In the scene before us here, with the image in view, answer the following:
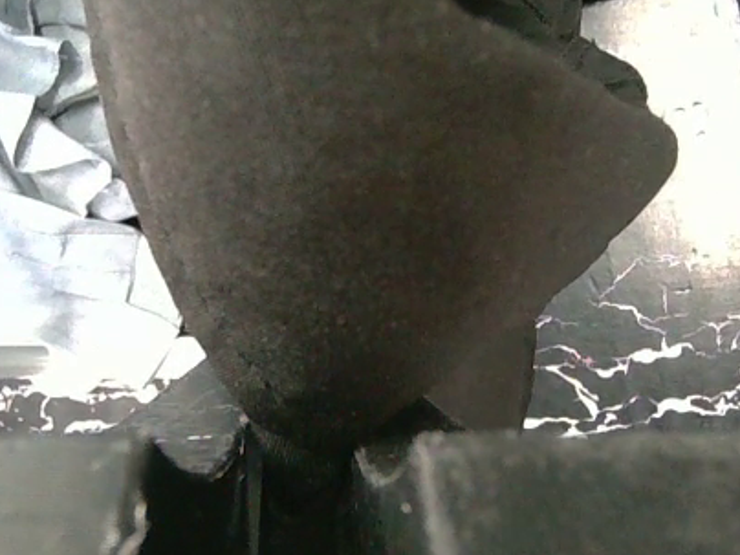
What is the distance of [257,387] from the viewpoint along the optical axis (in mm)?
82

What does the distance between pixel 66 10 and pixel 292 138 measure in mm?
508

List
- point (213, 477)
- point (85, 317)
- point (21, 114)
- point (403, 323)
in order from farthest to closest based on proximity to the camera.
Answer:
point (85, 317) > point (21, 114) > point (403, 323) > point (213, 477)

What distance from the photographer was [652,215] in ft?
1.536

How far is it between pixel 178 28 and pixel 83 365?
51.3cm

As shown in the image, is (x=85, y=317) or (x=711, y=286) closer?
(x=711, y=286)

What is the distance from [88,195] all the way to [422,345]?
1.490ft

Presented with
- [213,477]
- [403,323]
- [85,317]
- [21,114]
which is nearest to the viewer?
[213,477]

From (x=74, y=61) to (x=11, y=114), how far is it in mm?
63

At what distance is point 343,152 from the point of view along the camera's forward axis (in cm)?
7.1

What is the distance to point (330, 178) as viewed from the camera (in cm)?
7.1

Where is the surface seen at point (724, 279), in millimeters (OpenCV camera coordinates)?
(217, 0, 459)

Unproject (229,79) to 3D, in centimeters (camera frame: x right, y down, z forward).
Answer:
(-1.3, -1.9, 6.7)

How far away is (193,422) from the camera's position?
0.083 m

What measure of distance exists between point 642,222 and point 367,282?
43.0 cm

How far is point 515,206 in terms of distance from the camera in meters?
0.086

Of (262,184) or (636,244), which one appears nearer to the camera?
(262,184)

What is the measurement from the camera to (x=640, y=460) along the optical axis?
3.5cm

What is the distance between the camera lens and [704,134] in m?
0.460

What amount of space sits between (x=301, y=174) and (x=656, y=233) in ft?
1.440

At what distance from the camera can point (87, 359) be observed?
529 millimetres

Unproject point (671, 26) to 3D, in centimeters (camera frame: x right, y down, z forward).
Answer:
(19.3, -16.1, 46.4)

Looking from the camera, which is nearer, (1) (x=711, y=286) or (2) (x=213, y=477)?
(2) (x=213, y=477)
